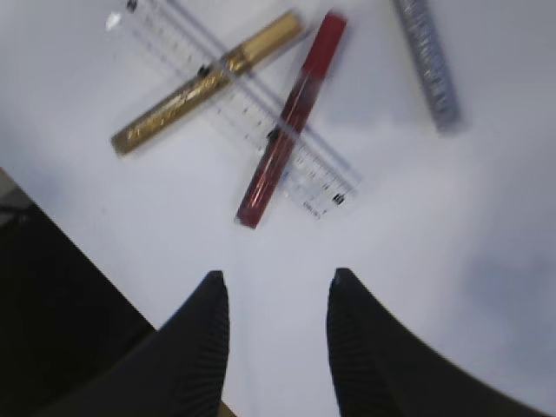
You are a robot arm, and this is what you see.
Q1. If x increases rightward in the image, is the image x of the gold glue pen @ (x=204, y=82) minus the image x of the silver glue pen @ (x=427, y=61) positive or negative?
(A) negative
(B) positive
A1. (A)

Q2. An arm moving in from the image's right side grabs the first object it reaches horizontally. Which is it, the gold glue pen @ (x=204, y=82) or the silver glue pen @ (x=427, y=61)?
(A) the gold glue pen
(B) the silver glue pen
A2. (B)

